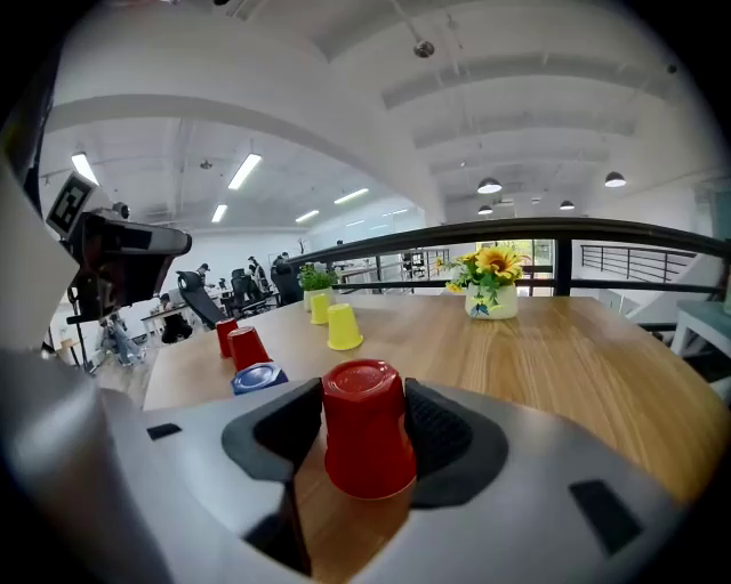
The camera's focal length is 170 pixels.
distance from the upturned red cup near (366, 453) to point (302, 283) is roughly 649 mm
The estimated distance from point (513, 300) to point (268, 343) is 573 mm.
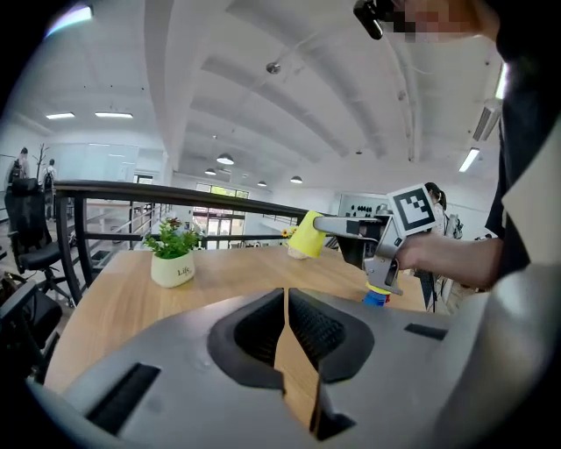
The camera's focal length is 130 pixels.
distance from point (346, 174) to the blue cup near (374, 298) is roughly 5812 mm
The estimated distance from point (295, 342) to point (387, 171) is 5753 mm.
